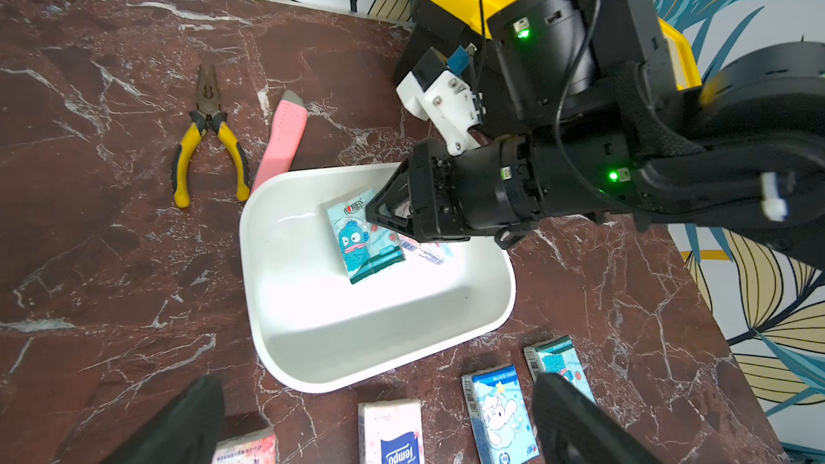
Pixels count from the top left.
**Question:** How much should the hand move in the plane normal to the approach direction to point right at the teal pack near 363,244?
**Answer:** 1.3 centimeters to the left, 8.8 centimeters down

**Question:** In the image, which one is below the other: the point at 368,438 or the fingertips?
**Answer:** the point at 368,438

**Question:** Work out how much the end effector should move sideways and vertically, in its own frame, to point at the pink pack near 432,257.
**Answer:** 6.0 centimeters to the right, 12.3 centimeters down

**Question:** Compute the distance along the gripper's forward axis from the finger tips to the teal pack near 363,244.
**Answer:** ~20.1 centimeters

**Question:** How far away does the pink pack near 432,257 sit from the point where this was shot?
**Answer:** ~35.6 centimeters

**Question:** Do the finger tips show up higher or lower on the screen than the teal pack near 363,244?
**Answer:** lower

